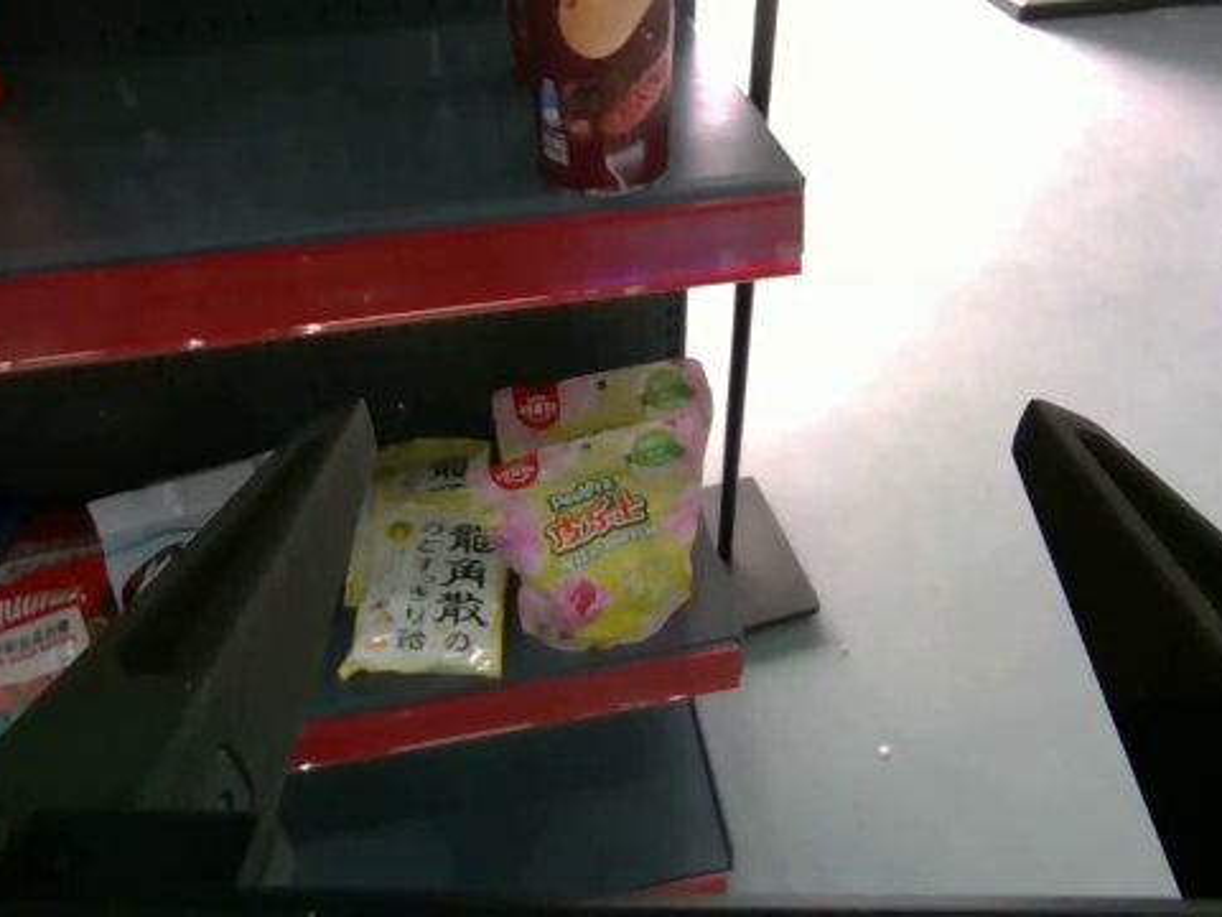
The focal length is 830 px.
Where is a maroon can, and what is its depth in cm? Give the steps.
Pixel: (604, 39)
Endpoints: (535, 96), (670, 96)
Size in the image = 670 - 535 = 135 px
Physical size ≈ 6.2 cm
Depth = focal length × physical size / size in the image = 830 × 6.2 / 135 = 38.1 cm
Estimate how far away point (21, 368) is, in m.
0.38
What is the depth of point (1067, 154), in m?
2.60
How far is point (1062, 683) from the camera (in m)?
1.43
